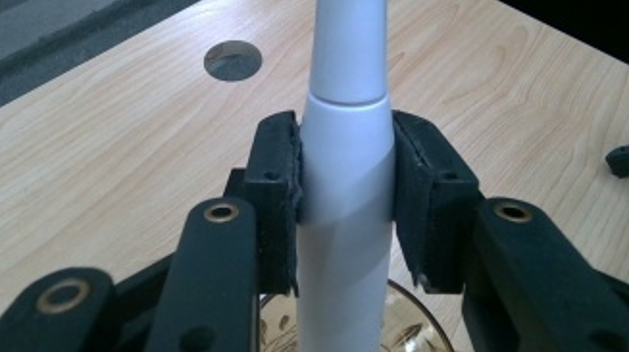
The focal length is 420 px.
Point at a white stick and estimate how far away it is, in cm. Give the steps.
Pixel: (347, 127)
Endpoints: (303, 122), (391, 124)
Size in the image = √((391 - 303)² + (124 - 122)²) = 88 px
Physical size ≈ 1.9 cm
Distance from the camera = focal length × physical size / size in the image = 420 × 1.9 / 88 = 9.1 cm
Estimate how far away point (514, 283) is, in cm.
5.7
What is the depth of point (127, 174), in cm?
28.6
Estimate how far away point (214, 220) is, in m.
0.069
